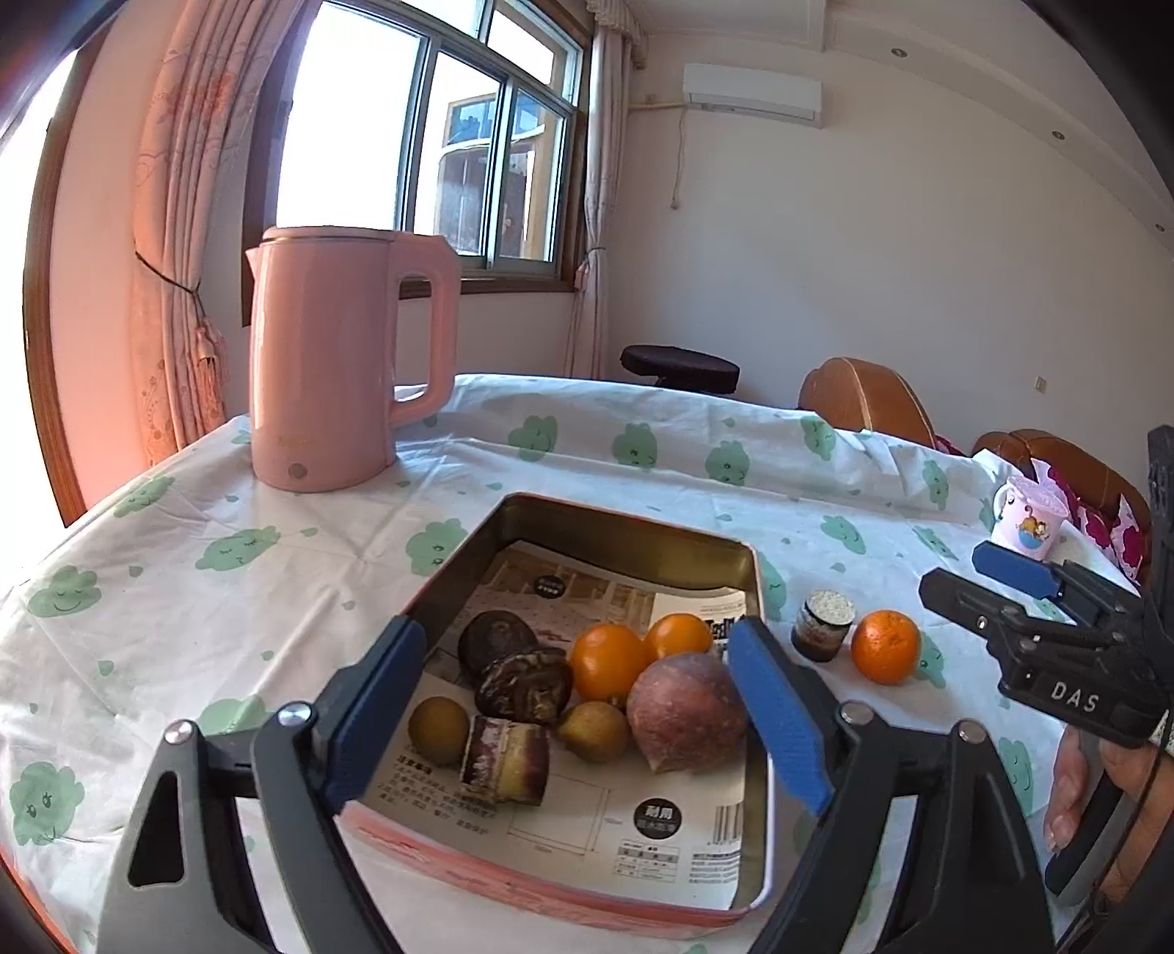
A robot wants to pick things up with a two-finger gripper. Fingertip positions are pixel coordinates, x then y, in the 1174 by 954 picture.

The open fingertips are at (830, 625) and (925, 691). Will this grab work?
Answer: No

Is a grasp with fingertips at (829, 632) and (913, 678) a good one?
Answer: No

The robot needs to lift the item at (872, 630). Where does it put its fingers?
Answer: [[849, 671], [916, 670]]

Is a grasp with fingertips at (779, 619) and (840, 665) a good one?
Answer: Yes

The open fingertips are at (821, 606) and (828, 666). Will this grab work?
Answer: Yes

